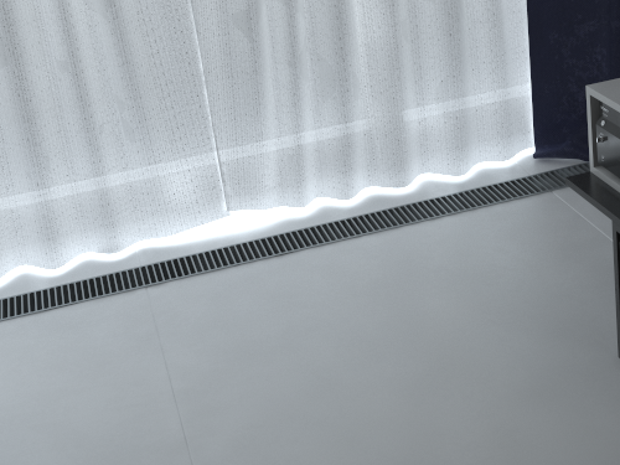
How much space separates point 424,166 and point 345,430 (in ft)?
3.63

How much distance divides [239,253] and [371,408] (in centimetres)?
79

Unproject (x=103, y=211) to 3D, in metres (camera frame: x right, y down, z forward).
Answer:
(-0.53, -0.05, 2.82)

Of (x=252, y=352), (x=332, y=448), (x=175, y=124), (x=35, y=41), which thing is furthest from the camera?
(x=175, y=124)

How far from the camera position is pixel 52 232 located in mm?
2791

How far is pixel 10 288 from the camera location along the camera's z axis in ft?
9.19

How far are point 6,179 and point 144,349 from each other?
0.63 metres

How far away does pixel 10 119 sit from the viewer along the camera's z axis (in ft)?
8.77

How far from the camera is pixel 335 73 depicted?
283 centimetres

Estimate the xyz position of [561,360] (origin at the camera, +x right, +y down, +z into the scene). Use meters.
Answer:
(0.49, 0.25, 2.26)

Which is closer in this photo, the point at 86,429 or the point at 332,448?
the point at 332,448

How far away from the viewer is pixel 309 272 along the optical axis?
269 centimetres

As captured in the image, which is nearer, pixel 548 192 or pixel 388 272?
pixel 388 272

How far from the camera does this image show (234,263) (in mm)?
2766

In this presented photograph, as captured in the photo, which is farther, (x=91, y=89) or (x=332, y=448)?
(x=91, y=89)

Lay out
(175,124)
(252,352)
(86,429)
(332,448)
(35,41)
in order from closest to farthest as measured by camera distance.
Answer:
(332,448) → (86,429) → (252,352) → (35,41) → (175,124)

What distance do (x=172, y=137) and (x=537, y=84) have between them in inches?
40.2

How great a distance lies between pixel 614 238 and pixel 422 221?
0.79m

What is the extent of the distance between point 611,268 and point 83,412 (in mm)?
1199

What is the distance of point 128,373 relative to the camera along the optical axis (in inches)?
94.2

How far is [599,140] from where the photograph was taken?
2.18m

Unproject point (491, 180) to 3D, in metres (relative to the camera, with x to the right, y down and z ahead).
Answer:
(0.49, -0.14, 3.02)

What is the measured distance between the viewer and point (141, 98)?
271 cm
